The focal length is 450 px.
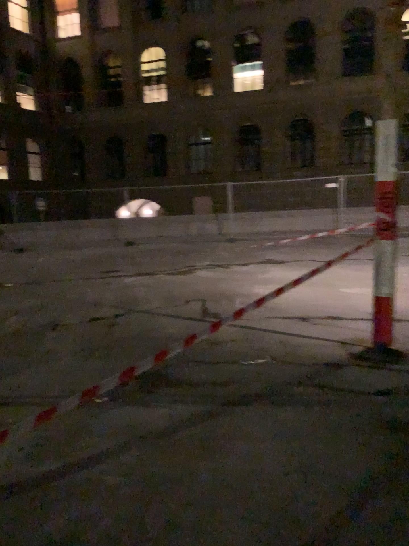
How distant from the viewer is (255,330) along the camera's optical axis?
4.89 metres

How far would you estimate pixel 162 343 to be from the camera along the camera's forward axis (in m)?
4.69

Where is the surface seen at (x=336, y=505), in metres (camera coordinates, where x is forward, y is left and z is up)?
(2.09, -0.61, -1.10)

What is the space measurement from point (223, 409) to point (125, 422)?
671 mm

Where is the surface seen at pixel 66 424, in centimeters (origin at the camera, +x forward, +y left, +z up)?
(309, 94, -107)

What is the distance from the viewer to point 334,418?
2.89 metres

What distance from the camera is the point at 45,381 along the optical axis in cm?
383

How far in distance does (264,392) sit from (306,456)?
2.88 ft

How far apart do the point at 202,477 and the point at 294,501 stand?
19.4 inches

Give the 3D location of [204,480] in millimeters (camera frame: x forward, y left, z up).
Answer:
(2359, -5, -1106)

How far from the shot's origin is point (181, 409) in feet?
10.4

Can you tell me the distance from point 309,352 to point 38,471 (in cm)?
250

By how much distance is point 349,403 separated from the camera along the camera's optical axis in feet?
10.1

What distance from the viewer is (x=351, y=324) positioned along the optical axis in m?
4.89

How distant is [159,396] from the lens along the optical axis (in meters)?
3.43

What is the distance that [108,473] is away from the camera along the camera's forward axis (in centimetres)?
248

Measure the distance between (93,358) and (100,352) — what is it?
0.61 feet
